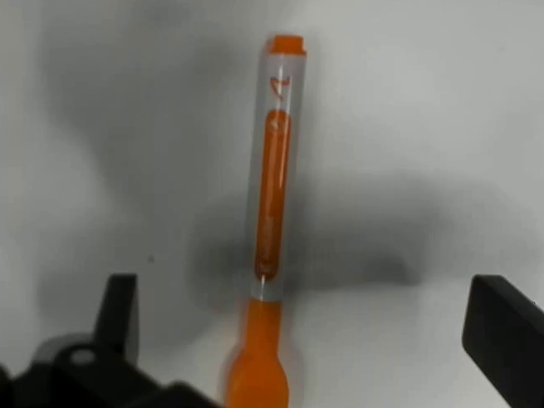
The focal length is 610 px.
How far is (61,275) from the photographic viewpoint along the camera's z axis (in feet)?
0.579

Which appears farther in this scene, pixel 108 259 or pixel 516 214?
pixel 516 214

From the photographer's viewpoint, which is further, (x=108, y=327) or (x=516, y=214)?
(x=516, y=214)

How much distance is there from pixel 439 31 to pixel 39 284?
0.139m

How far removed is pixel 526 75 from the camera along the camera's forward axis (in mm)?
193

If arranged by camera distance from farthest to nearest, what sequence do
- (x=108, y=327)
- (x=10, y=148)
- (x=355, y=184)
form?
(x=355, y=184) → (x=10, y=148) → (x=108, y=327)

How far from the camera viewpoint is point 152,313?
0.184m

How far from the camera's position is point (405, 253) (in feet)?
0.648

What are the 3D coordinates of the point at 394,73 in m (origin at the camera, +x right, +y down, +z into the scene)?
(0.035, -0.038, 0.186)

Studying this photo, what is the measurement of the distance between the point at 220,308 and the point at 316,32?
0.086 m

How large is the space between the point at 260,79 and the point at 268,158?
0.023m

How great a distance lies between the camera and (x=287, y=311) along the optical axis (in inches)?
7.61

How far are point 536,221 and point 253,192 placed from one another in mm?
90

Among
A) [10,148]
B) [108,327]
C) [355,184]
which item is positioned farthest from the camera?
[355,184]

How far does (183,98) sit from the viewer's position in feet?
0.571

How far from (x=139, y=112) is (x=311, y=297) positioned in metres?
0.078

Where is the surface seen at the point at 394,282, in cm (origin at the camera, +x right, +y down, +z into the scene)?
(3.8, 2.5, 19.9)

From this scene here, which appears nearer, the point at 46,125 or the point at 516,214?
the point at 46,125

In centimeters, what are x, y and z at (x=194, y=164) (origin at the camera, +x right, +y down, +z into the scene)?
(-2.3, -1.1, 17.8)

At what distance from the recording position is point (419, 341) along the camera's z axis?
205mm

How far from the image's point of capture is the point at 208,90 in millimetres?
175

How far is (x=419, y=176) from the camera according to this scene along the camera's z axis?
0.634ft

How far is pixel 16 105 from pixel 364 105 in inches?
3.95
